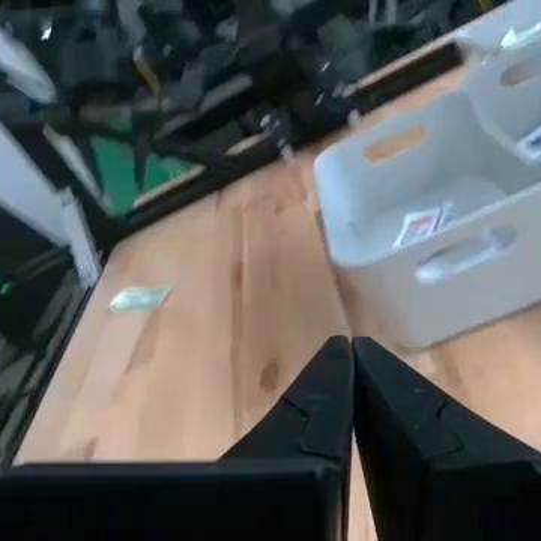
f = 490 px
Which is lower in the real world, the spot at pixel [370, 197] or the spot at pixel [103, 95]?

the spot at pixel [370, 197]

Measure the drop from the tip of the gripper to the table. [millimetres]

about 151 millimeters

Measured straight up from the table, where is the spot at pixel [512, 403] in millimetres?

about 0 millimeters

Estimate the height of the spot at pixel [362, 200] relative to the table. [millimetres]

about 26 millimeters

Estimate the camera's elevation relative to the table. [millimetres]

about 225 millimeters

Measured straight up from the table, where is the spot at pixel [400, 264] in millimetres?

about 72 millimeters

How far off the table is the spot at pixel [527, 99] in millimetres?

about 38 millimeters

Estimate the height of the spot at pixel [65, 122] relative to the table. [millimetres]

about 198 millimeters

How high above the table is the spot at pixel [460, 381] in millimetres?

about 0 millimeters

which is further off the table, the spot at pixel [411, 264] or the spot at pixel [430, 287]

the spot at pixel [411, 264]

